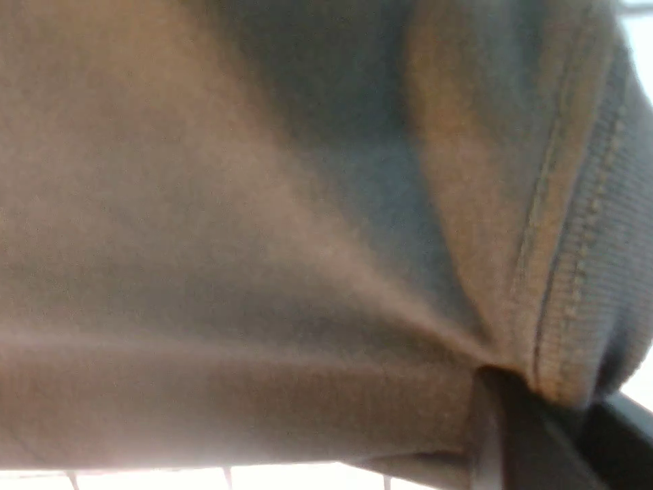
Question: Find the depth of the spot at pixel x=145, y=361. Tell me briefly.
Answer: Around 140 millimetres.

Question: Report the depth value at the spot at pixel x=566, y=298. Answer in a sentence.
Answer: Its depth is about 94 millimetres.

Question: Which one is closer up, the spot at pixel x=86, y=373 or the spot at pixel x=616, y=184? Answer in a sentence.
Answer: The spot at pixel x=616, y=184 is closest.

Question: Estimate, in the real 3D scene, the distance from the spot at pixel x=86, y=373 to the spot at pixel x=616, y=184. Answer in a sentence.
Answer: They're about 117 millimetres apart.

Question: what is distance of the spot at pixel x=239, y=24 to the camera
Answer in a sentence.
Answer: I'd estimate 106 millimetres.

